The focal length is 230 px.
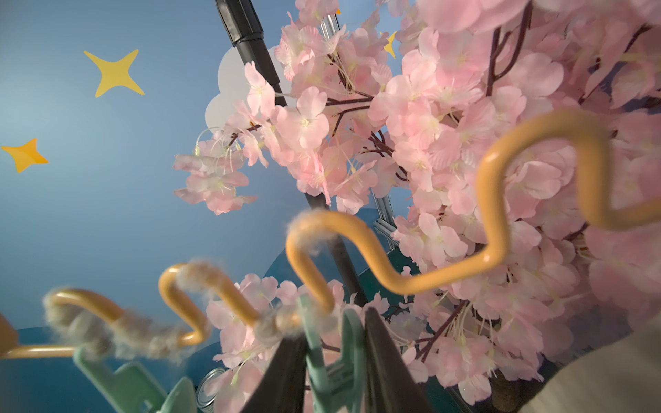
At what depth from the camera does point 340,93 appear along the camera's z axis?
0.210m

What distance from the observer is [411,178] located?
0.200 meters

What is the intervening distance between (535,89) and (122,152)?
2.239 feet

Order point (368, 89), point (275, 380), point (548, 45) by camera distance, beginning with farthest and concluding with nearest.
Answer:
point (368, 89) → point (548, 45) → point (275, 380)

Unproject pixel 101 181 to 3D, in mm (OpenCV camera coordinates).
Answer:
(-501, -25, 502)

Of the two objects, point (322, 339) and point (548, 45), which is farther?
point (548, 45)

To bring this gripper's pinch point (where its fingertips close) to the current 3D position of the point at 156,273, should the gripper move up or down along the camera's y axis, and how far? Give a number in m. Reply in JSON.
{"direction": "down", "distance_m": 0.136}

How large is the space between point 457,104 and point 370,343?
0.457ft

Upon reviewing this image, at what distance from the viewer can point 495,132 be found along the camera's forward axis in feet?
0.483

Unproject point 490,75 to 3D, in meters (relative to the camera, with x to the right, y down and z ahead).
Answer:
(0.095, -0.066, 0.139)

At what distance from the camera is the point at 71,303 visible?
0.329 ft

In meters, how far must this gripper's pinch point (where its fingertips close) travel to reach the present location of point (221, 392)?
0.149

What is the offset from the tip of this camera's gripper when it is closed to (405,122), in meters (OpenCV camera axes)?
(0.054, -0.100, 0.074)

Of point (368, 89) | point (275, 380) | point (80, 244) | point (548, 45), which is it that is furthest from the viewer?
point (80, 244)

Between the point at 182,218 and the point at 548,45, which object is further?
the point at 182,218

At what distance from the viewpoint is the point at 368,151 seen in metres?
0.222

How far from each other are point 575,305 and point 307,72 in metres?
0.261

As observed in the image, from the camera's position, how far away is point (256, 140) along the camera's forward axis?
0.655 feet

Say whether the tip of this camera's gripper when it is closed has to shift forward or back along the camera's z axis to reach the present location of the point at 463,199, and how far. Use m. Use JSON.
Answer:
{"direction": "forward", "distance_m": 0.081}

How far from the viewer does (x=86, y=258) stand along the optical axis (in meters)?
0.529

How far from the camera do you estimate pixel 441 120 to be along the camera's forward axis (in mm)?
156

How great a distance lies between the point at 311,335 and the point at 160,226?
63.4cm

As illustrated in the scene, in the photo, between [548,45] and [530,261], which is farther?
[530,261]

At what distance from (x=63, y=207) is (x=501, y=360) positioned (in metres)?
0.777

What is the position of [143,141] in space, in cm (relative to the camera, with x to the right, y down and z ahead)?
(-41.6, -10.8, 51.0)

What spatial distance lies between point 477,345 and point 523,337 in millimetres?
32

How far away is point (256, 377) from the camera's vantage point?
187mm
